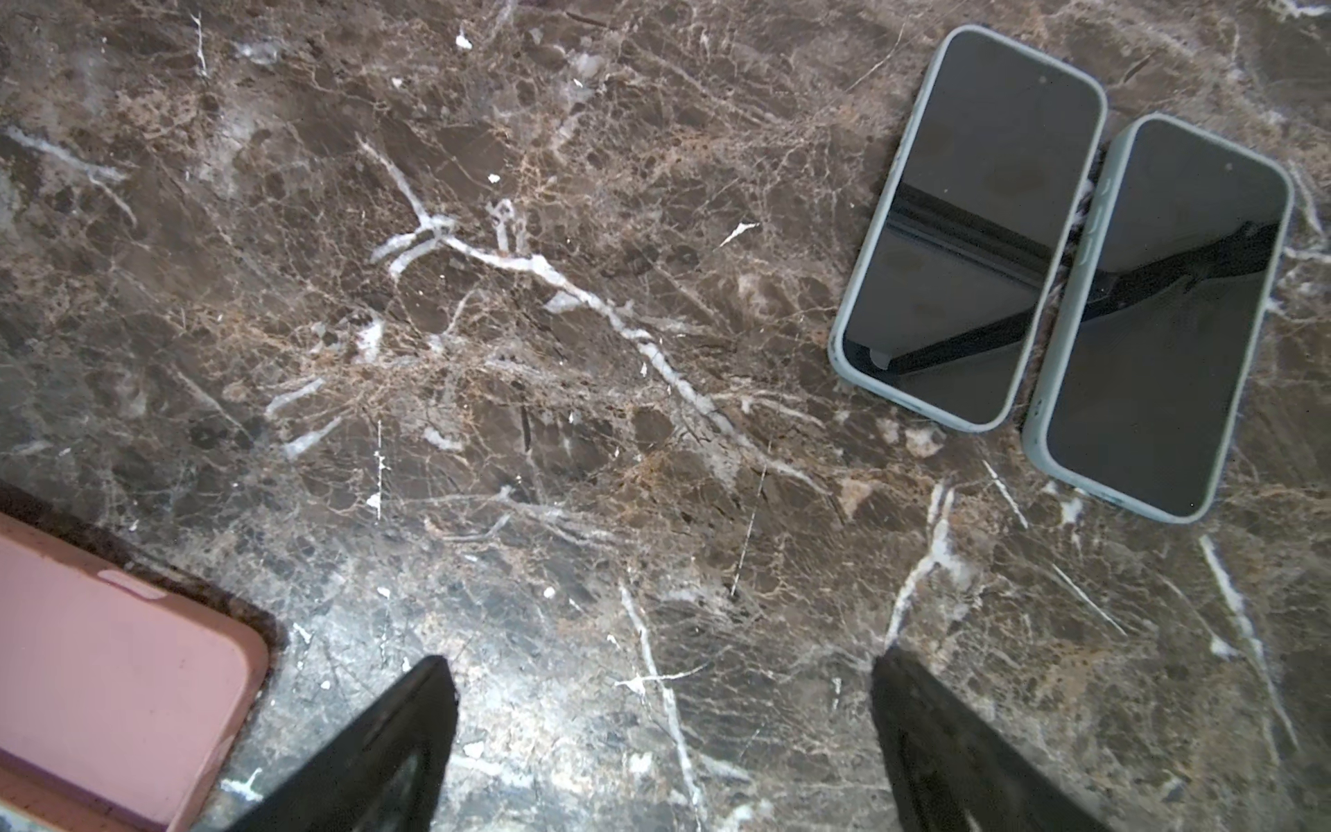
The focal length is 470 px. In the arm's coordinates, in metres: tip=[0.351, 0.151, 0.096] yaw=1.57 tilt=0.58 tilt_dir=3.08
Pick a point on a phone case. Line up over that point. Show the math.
Phone case: pixel (950, 420)
Spot straight below the gripper: (651, 579)
Error right in the image ≈ 0.116 m
Error up in the image ≈ 0.056 m
Image right, in the arm's axes = (cos(yaw), sin(yaw)) = (cos(1.57), sin(1.57)) = (0.001, 1.000)
Image up, in the arm's axes = (-sin(yaw), cos(yaw)) = (-1.000, 0.001)
Move = error right × image right + error up × image up = 0.116 × (0.001, 1.000) + 0.056 × (-1.000, 0.001) = (-0.056, 0.116) m
Target = tip + move = (0.351, 0.151) + (-0.056, 0.116) = (0.295, 0.267) m
Length of the move = √((-0.056)² + 0.116²) = 0.129 m
Lined up to begin with (within 0.02 m)? 0.129 ≥ 0.02, so no
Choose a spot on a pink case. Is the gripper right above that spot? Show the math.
Pink case: pixel (132, 674)
Spot straight below the gripper: (651, 579)
Error right in the image ≈ -0.183 m
Error up in the image ≈ -0.028 m
Image right, in the arm's axes = (cos(yaw), sin(yaw)) = (cos(1.57), sin(1.57)) = (0.001, 1.000)
Image up, in the arm's axes = (-sin(yaw), cos(yaw)) = (-1.000, 0.001)
Move = error right × image right + error up × image up = -0.183 × (0.001, 1.000) + (-0.028) × (-1.000, 0.001) = (0.028, -0.183) m
Target = tip + move = (0.351, 0.151) + (0.028, -0.183) = (0.379, -0.032) m
Length of the move = √(0.028² + (-0.183)²) = 0.185 m
Lined up (within 0.02 m)? 0.185 ≥ 0.02, so no
